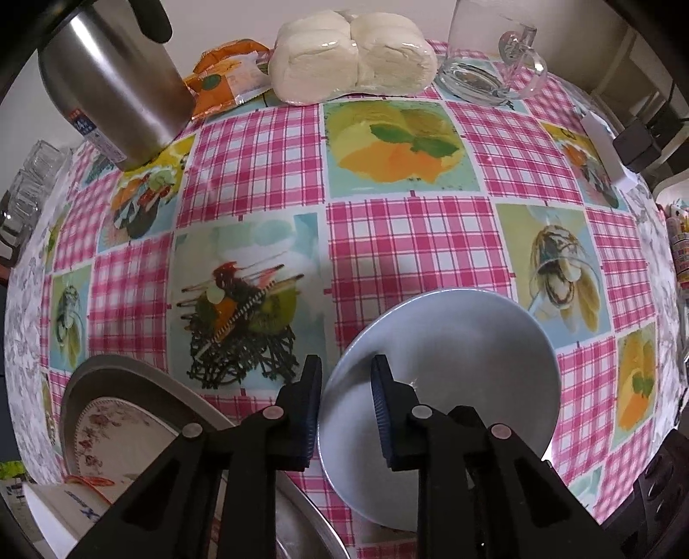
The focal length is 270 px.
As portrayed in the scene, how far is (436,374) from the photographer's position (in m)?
0.13

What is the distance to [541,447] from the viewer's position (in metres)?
0.08

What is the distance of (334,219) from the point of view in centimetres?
17.0

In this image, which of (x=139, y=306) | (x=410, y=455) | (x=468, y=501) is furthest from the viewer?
(x=139, y=306)

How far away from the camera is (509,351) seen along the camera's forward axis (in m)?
0.11

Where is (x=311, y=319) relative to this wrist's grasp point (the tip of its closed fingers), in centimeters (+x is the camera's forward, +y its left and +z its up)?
(2.8, 1.8, 2.1)

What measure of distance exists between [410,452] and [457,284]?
12.0 centimetres

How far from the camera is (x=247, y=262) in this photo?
0.17m

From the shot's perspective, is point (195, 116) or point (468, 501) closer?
point (468, 501)

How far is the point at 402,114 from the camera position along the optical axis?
0.19 metres

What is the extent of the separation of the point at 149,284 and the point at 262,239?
0.10 m

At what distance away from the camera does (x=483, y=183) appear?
0.17 metres

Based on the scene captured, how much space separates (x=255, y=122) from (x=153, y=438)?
0.861 ft

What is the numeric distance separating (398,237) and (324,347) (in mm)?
84

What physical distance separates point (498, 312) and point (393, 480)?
9.7cm

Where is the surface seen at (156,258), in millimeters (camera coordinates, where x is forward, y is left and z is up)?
(174, 150, 30)

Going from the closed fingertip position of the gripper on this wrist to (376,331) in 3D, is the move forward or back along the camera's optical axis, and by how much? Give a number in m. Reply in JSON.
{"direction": "back", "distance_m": 0.023}

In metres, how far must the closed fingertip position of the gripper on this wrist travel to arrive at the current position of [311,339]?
0.03

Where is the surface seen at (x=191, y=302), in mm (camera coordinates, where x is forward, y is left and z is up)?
(164, 107, -5)

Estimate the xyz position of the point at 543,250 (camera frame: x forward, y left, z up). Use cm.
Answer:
(15.8, -15.3, 3.4)

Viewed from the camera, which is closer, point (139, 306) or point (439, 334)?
point (439, 334)

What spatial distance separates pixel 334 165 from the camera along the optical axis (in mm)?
178

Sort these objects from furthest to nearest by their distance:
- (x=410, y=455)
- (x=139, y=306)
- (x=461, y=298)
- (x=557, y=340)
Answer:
(x=139, y=306)
(x=557, y=340)
(x=461, y=298)
(x=410, y=455)

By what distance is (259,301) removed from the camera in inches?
6.39

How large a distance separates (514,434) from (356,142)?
207mm

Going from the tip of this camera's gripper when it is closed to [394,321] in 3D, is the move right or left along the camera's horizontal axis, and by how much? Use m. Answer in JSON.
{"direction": "right", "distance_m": 0.022}
